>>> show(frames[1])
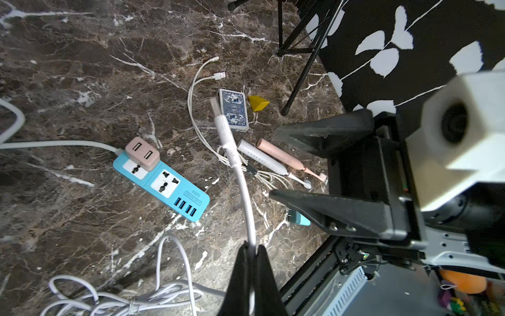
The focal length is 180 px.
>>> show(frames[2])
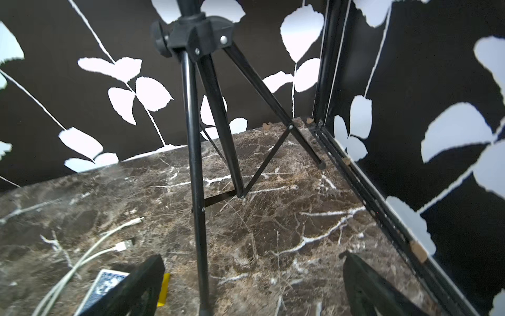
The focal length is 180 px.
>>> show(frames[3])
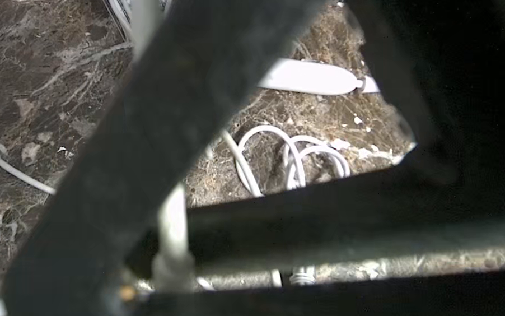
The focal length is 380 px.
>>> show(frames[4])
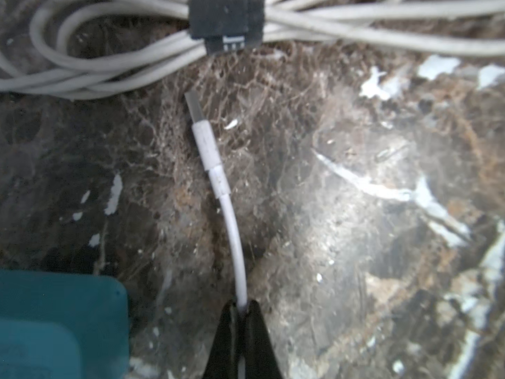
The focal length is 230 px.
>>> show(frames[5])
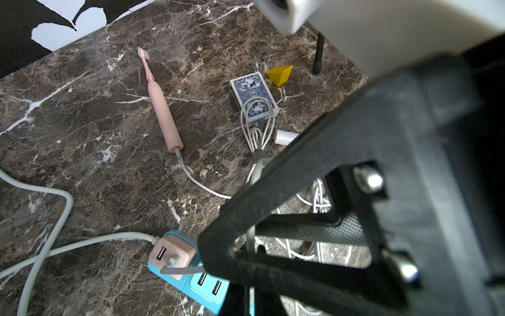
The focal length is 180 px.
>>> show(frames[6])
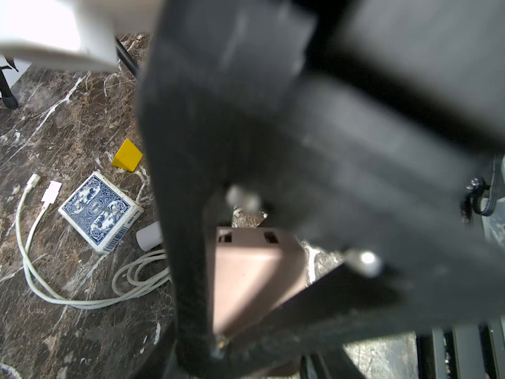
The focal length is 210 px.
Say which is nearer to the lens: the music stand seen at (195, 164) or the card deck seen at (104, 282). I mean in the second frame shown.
The music stand
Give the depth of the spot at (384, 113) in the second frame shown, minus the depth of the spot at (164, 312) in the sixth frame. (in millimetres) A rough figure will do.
109 mm
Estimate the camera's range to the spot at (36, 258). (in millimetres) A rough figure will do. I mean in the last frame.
260 mm
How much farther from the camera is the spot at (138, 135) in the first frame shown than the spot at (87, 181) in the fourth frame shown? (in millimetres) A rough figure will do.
223 mm
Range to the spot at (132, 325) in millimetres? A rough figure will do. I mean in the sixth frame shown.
226 mm
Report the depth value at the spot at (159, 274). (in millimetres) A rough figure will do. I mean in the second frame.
88 mm
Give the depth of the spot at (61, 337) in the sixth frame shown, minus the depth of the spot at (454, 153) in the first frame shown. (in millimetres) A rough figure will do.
136 mm
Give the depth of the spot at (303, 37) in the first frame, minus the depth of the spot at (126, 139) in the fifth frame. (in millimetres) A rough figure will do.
349 mm
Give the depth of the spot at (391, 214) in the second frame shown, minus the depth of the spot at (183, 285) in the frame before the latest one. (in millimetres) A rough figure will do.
122 mm
